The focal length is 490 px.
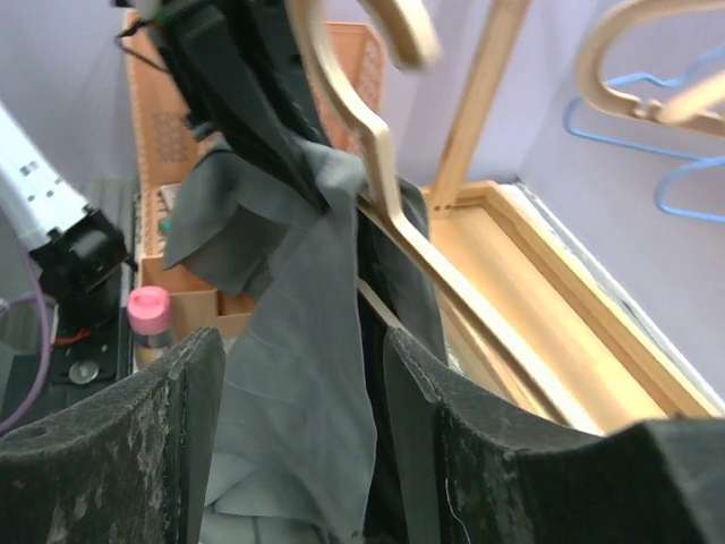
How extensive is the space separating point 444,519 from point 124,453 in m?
0.051

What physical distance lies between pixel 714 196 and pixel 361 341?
64.2cm

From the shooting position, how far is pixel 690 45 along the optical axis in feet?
2.276

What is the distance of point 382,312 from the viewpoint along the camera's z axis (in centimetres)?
26.1

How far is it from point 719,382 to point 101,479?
2.710ft

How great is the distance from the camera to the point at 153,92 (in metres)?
0.661

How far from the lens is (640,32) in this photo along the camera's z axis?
0.759 metres

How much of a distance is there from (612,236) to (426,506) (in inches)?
33.69

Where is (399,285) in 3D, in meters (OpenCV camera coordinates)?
(0.018, 0.007, 0.247)

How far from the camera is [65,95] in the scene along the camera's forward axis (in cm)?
66.1

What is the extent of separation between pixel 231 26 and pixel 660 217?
725 mm

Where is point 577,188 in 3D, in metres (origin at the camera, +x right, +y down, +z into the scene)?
(0.377, -0.147, 0.901)

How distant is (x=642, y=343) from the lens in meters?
0.667

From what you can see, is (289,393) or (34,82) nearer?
(289,393)

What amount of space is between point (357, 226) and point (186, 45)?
0.114 m

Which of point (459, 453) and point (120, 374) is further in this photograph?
point (120, 374)

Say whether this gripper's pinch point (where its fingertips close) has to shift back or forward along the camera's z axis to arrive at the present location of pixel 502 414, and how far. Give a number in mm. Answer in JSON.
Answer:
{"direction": "back", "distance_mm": 65}

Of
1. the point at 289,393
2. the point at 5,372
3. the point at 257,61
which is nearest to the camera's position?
the point at 257,61

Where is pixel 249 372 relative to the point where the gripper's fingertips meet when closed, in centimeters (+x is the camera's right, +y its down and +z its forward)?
(-6.2, 5.1, 19.4)

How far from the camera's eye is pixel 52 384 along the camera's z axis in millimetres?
504

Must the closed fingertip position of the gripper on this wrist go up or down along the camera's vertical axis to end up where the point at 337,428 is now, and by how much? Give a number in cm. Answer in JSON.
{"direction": "down", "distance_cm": 7.8}

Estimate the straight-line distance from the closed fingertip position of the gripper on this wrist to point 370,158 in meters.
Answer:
0.081

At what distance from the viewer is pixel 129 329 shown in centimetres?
57.9

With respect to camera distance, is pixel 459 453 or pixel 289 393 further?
pixel 289 393

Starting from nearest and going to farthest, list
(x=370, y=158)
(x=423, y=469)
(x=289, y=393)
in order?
(x=423, y=469) < (x=370, y=158) < (x=289, y=393)

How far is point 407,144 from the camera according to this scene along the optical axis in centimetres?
90.3

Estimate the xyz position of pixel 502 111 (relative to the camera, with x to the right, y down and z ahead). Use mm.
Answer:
(251, -291, 915)
